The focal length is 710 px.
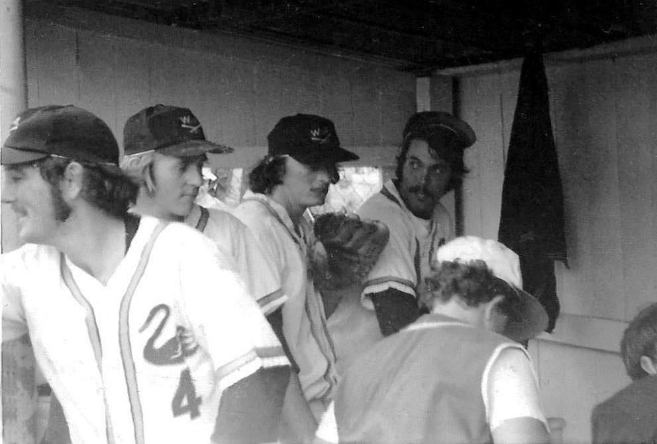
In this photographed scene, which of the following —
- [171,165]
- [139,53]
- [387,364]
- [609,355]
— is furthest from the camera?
[609,355]

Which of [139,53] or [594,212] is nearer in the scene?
[139,53]

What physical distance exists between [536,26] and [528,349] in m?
0.82

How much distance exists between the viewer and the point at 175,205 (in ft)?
3.99

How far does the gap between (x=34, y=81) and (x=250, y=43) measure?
18.0 inches

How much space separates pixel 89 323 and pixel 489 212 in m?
1.09

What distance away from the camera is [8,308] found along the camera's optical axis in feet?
3.99

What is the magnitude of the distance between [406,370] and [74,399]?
22.1 inches

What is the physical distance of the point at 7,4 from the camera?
124cm

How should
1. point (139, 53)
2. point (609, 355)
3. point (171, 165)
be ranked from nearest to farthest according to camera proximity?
point (171, 165)
point (139, 53)
point (609, 355)

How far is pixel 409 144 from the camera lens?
1536 mm

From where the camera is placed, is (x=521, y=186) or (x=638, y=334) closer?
(x=638, y=334)

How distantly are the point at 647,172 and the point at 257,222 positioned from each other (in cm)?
98

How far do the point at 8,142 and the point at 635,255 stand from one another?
1.41 meters

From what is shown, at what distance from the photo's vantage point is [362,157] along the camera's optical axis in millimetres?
1665

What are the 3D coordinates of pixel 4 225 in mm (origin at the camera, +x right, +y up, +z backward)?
(-569, -7, -1244)

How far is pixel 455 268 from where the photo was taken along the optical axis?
43.1 inches

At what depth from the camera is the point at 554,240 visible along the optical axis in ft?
6.04

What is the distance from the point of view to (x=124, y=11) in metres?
1.39

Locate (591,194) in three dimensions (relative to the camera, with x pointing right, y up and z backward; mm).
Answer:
(684, 71, -1849)

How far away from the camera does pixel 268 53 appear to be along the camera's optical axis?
1565 mm

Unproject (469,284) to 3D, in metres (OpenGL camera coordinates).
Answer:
(0.21, -0.09, -1.08)
